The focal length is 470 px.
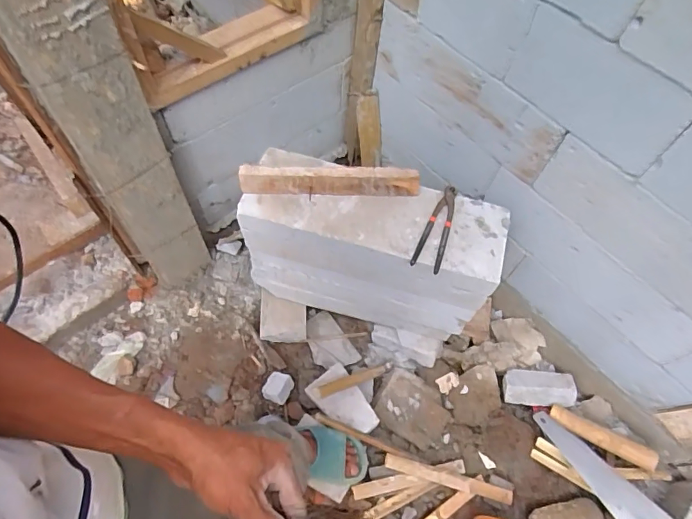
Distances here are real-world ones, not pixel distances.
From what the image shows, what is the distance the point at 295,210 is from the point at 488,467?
2.936ft

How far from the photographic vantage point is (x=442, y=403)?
1.367 metres

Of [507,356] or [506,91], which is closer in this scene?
[506,91]

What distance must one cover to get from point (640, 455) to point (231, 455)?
1234 mm

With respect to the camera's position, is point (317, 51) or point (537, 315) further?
point (537, 315)

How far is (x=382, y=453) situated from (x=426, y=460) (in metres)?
0.129

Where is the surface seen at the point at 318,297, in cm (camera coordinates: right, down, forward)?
(-7.7, 10.6, 133.0)

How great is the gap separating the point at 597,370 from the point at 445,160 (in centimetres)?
73.2

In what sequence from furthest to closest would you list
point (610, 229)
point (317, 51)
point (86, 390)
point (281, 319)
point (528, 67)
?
point (281, 319) → point (317, 51) → point (610, 229) → point (528, 67) → point (86, 390)

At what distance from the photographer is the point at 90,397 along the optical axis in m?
0.392

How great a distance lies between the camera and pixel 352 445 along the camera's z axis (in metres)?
1.235

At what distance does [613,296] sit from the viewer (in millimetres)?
1140

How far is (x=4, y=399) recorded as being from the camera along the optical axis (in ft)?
1.205

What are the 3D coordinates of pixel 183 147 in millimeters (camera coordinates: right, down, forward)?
(-396, -275, 1133)

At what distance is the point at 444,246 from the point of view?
3.258 feet

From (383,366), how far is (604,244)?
0.683m

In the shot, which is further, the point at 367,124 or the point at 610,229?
the point at 367,124

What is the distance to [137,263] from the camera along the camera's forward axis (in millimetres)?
1333

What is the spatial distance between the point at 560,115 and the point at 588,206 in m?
0.231

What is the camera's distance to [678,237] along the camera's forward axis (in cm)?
90.4

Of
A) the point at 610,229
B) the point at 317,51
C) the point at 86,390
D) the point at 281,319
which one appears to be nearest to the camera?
the point at 86,390

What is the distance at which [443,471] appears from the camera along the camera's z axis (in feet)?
4.180

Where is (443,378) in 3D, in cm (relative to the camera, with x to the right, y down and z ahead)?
(29.6, 36.0, 142.4)
